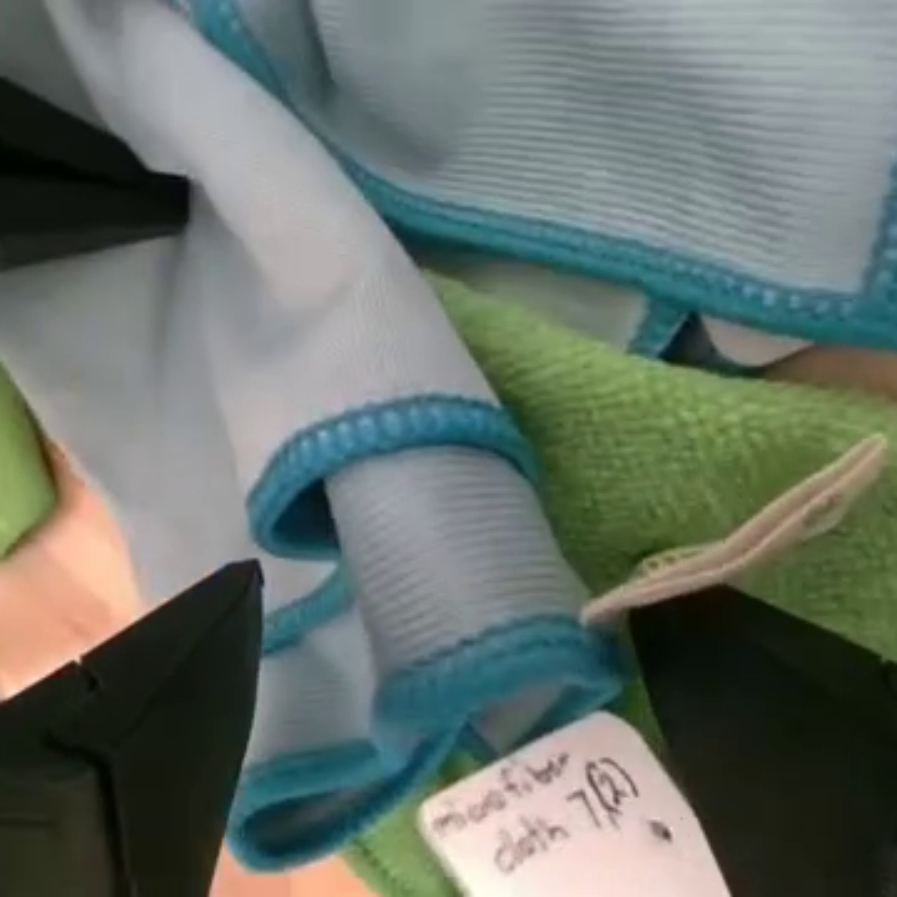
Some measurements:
(1) Of the stitched blue hem at pixel (x=888, y=315) and the white label at pixel (x=571, y=823), how many sit further right in the photo than the white label at pixel (x=571, y=823): one or none?
Solution: One.
(2) A vertical line starts at the photo's centre and slides sideways. To cross the stitched blue hem at pixel (x=888, y=315) before reaching a side edge, which way should it slide, left or right?
Solution: Right.
(3) Which of the stitched blue hem at pixel (x=888, y=315) or the white label at pixel (x=571, y=823) has the larger y coordinate if y increases downward in the image?
Solution: The white label.
